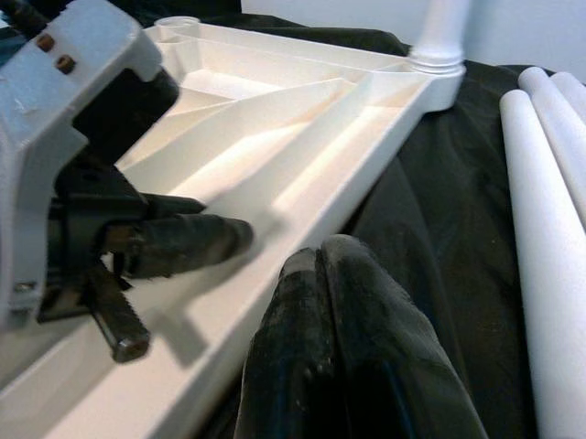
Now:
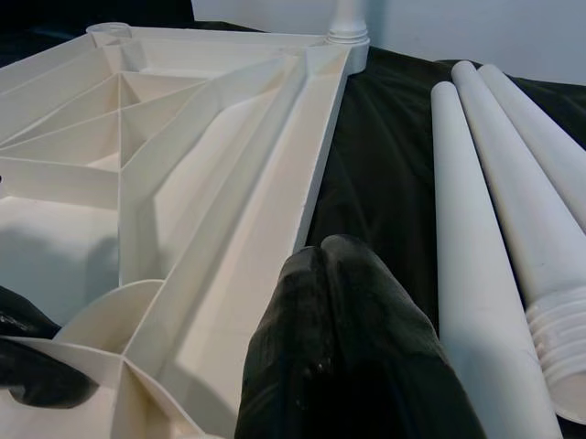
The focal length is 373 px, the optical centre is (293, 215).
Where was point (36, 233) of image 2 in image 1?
hidden
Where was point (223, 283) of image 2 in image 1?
hidden
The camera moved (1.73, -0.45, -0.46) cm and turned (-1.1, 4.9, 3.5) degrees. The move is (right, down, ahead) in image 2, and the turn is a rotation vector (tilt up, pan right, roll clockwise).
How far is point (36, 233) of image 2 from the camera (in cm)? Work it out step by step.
Match in image 1: hidden, so can't triangulate
Depth ≈ 21.7 cm
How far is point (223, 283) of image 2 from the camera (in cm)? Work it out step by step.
Match in image 1: hidden, so can't triangulate
Depth ≈ 17.3 cm
